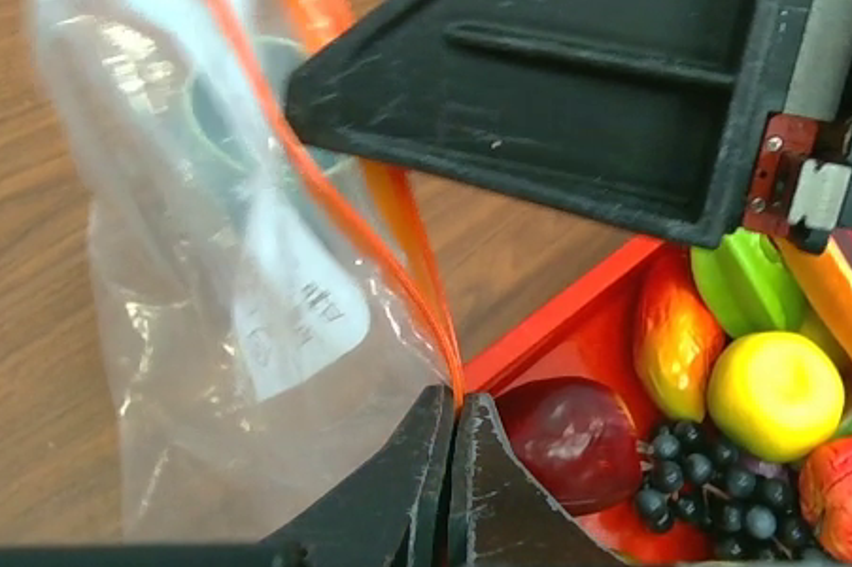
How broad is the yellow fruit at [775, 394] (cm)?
Best guess: 7.1cm.

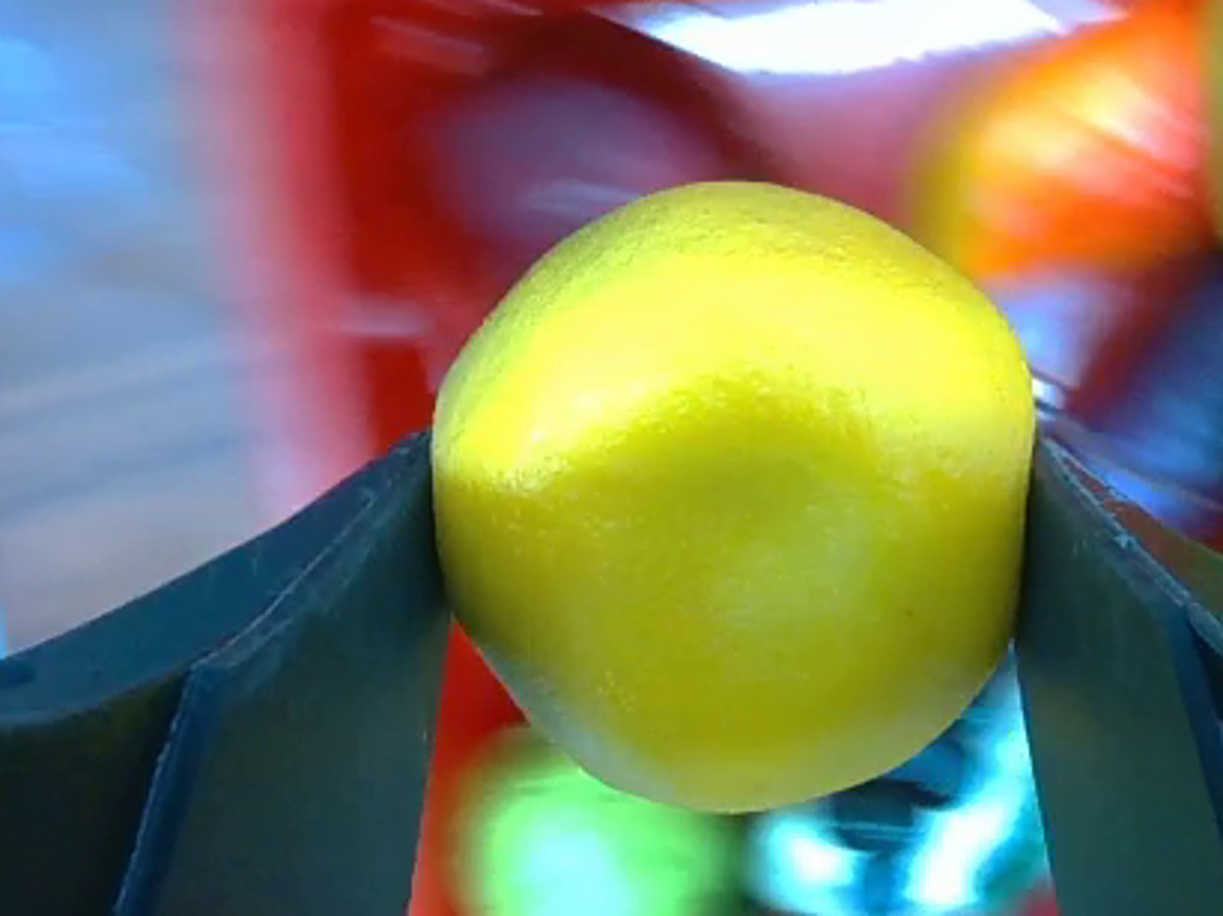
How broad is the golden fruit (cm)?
Best guess: 6.3cm.

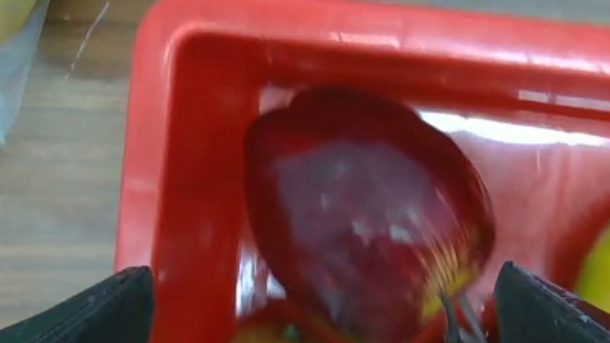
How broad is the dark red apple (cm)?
Best guess: 7.9cm.

